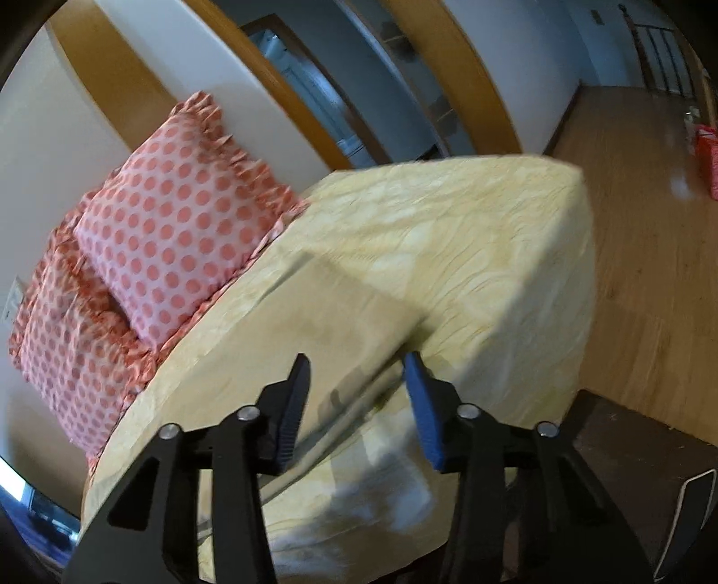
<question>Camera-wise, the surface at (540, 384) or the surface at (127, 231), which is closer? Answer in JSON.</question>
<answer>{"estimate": "surface at (540, 384)"}</answer>
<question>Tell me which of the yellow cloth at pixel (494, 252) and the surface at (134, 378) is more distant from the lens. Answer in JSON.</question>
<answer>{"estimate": "surface at (134, 378)"}</answer>
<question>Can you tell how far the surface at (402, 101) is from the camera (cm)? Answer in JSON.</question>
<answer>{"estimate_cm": 213.1}</answer>
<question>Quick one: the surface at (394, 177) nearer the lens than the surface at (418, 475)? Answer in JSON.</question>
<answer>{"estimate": false}</answer>
